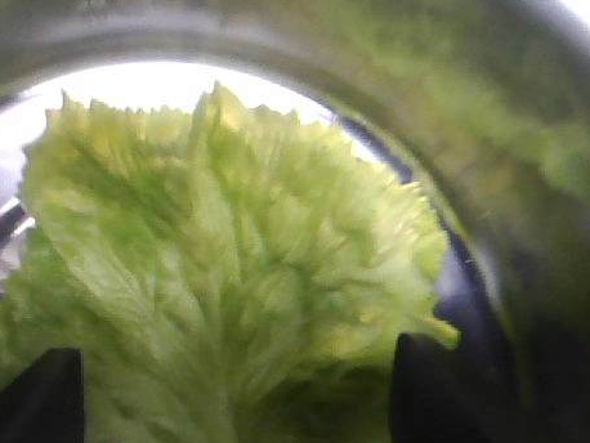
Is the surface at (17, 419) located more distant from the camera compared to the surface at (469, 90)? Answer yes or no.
No.
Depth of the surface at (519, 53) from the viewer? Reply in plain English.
Looking through the camera, the surface at (519, 53) is about 0.123m away.
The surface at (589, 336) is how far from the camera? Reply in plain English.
The surface at (589, 336) is at a depth of 0.138m.
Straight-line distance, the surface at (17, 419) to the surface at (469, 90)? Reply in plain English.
The distance of the surface at (17, 419) from the surface at (469, 90) is about 0.108m.
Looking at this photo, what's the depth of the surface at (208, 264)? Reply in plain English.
The surface at (208, 264) sits 0.122m from the camera.
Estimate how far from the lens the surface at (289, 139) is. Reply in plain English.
The surface at (289, 139) has a depth from the camera of 0.124m.
